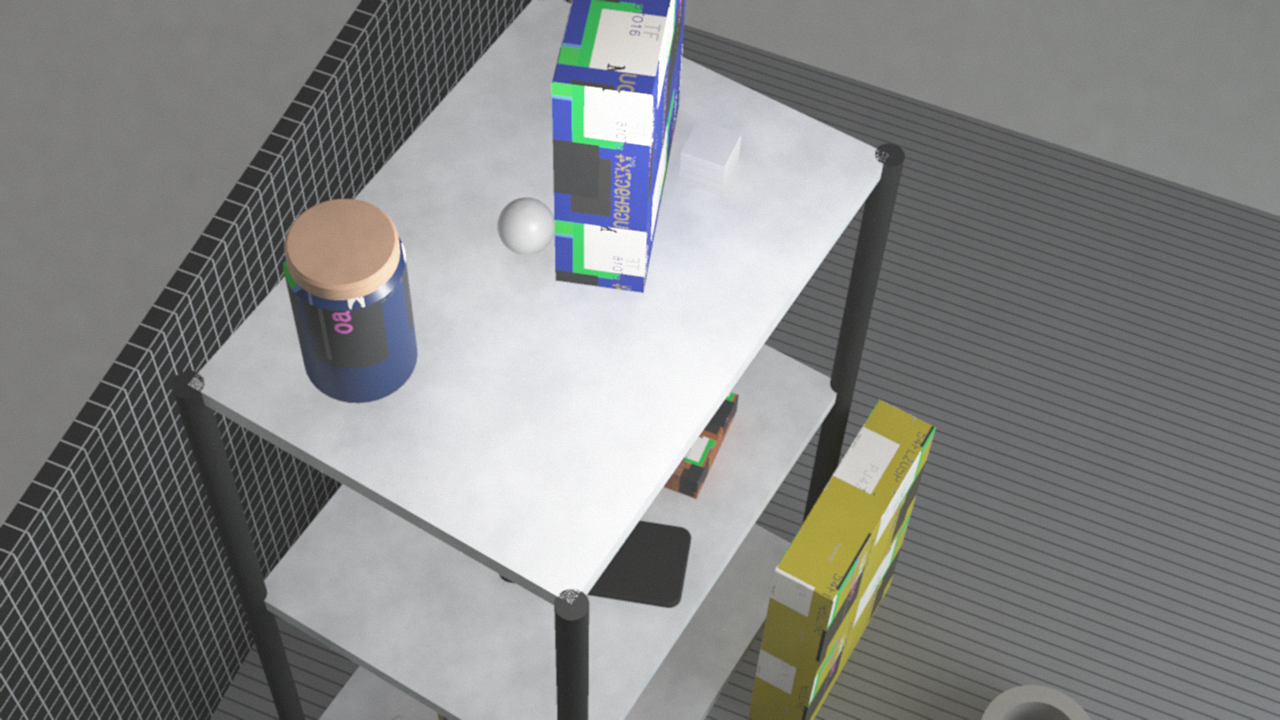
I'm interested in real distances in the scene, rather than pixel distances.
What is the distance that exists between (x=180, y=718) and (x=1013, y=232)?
40.98 inches

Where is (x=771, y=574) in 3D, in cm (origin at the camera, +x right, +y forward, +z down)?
(12.9, 190.5, 21.1)

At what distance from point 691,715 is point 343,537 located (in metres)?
0.427

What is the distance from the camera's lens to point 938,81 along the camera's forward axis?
3.508 meters

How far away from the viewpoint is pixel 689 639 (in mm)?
1864

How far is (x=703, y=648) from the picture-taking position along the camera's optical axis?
6.101 feet

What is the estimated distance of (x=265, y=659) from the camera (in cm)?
161.8

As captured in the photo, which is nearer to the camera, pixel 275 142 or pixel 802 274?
pixel 802 274

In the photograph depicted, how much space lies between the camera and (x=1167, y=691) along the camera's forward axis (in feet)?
6.117

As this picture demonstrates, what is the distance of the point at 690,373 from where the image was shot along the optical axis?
1.299 metres

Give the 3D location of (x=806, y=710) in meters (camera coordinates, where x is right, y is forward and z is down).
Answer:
(0.151, 1.759, 0.318)

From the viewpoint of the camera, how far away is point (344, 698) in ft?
5.978

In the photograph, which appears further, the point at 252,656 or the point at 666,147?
the point at 252,656

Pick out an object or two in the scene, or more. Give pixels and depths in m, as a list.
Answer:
- jar (351,300): 1.183 m

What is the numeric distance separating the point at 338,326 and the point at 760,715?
0.777 m

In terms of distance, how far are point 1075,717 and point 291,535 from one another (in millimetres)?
759

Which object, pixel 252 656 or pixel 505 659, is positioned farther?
pixel 252 656

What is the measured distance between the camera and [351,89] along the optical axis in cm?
162.7
